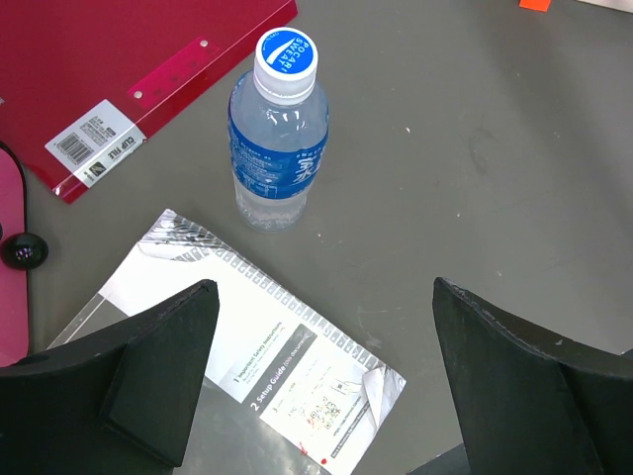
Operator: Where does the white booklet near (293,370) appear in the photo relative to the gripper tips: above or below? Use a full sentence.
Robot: The white booklet near (293,370) appears below the gripper tips in the photo.
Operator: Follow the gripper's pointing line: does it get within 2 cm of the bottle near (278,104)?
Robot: No
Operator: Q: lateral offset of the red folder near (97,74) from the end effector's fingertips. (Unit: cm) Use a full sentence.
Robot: Lining my fingers up with the red folder near (97,74) takes a sideways move of 22.2 cm left.
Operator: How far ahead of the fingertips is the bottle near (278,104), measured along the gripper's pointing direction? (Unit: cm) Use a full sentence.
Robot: Projected onto the approach axis, the distance from the fingertips to the bottle near (278,104) comes to 9.3 cm.
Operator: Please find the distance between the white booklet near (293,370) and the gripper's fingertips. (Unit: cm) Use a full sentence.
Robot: The Euclidean distance from the gripper fingertips to the white booklet near (293,370) is 20.1 cm.
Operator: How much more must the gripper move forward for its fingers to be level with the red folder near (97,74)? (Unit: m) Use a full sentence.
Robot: Moving straight along its axis, the tool tip reaches the level of the red folder near (97,74) after 0.278 m.
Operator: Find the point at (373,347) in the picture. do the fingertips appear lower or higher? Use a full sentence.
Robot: In the picture, the fingertips appear higher than the point at (373,347).
